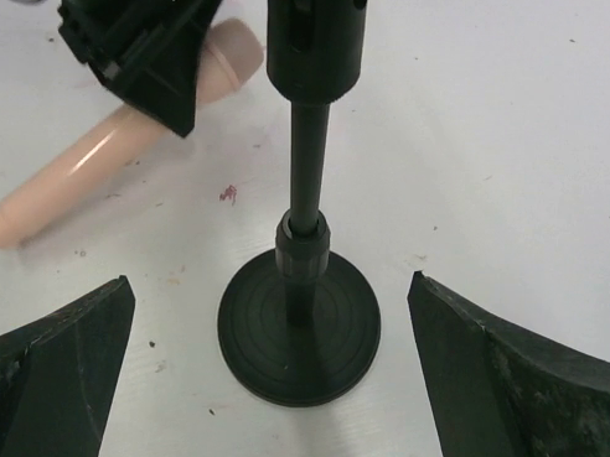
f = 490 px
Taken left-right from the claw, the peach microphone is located 31 millimetres to the left.
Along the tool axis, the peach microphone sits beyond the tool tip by 221 millimetres.
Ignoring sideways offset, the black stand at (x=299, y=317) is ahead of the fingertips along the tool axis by 70 millimetres.
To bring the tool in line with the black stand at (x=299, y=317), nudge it right.
